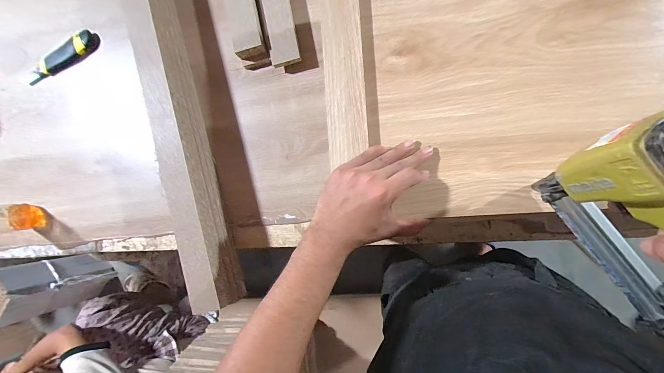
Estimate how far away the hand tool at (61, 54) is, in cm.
66.3
